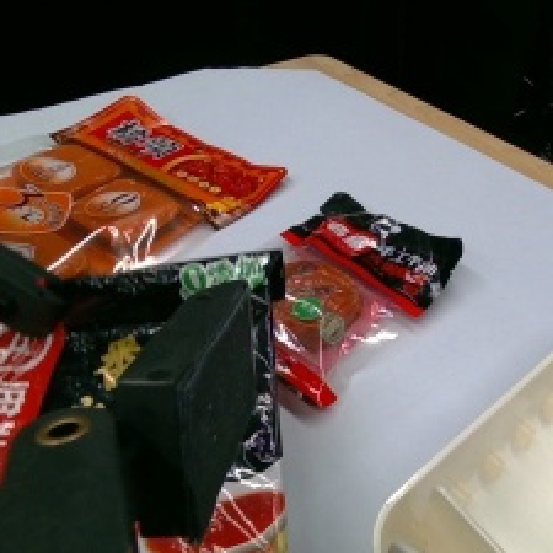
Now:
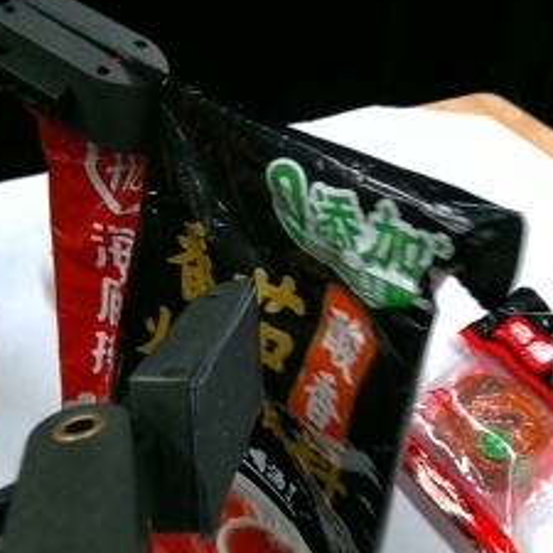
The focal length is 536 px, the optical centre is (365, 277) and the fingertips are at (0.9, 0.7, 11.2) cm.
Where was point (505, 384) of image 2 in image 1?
[317, 265]
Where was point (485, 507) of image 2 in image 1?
[300, 360]
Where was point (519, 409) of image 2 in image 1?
[330, 281]
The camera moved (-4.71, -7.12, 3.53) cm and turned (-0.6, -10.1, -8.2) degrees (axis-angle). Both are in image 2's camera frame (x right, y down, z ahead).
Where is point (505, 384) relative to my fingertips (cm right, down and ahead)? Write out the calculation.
Same point in image 1: (317, 265)
Lens distortion: small
Corrected for the turn = (317, 265) rotated by (0.6, 10.1, 8.2) degrees = (414, 259)
Parallax in y = 259 − 384 = -125 px
Pixels from centre = 259 − 277 = -18 px
Depth = (focal length × move down − pixels from centre × move ahead) / parallax = (536 × (-7.12) − (-18) × 3.53) / (-125) = (-3816.32 − (-63.54)) / (-125) = -3752.78 / (-125) = 30.0 cm
Right of the camera = (x − centre x) × depth / focal length = (505 − 365) × 30.0 / 536 = 7.8 cm
Down from the camera = (y − centre y) × depth / focal length = (384 − 277) × 30.0 / 536 = 6.0 cm
Offset = (right, down, depth) − fingertips = (7.8, 6.0, 30.0) − (0.9, 0.7, 11.2) = (6.9, 5.3, 18.8) cm
Would the fingertips close on that exact spot? no
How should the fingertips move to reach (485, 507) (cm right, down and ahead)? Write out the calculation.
Same point in image 1: (300, 360)
Lens distortion: small
Corrected for the turn = (300, 360) rotated by (0.6, 10.1, 8.2) degrees = (384, 350)
Parallax in y = 350 − 507 = -157 px
Pixels from centre = 350 − 277 = 73 px
Depth = (focal length × move down − pixels from centre × move ahead) / parallax = (536 × (-7.12) − 73 × 3.53) / (-157) = (-3816.32 − 257.69) / (-157) = -4074.01 / (-157) = 25.9 cm
Right of the camera = (x − centre x) × depth / focal length = (485 − 365) × 25.9 / 536 = 5.8 cm
Down from the camera = (y − centre y) × depth / focal length = (507 − 277) × 25.9 / 536 = 11.1 cm
Offset = (right, down, depth) − fingertips = (5.8, 11.1, 25.9) − (0.9, 0.7, 11.2) = (4.9, 10.4, 14.7) cm
Would the fingertips close on that exact spot? no
